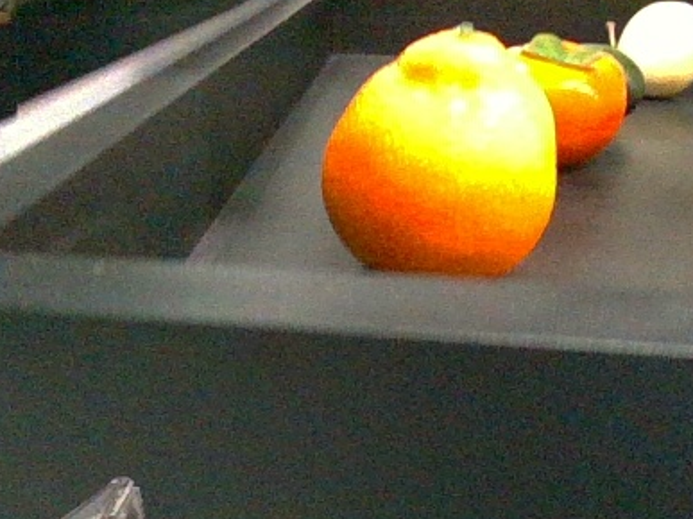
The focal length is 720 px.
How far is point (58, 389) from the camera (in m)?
0.146
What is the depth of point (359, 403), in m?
0.143
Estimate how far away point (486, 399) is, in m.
0.140
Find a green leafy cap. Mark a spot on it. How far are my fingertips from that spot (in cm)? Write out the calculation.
Where the fingertips would meet: pixel (422, 507), depth ≈ 10.2 cm
Green leafy cap: pixel (559, 51), depth ≈ 40.8 cm
Ahead = object depth - fingertip depth = 40.8 - 10.2 = 30.6 cm
Right of the fingertips ≈ 10.6 cm
Down from the fingertips ≈ -19.8 cm
Distance = sqrt(ahead^2 + right^2 + down^2) = sqrt(30.6^2 + 10.6^2 + (-19.8)^2) = 38.0 cm
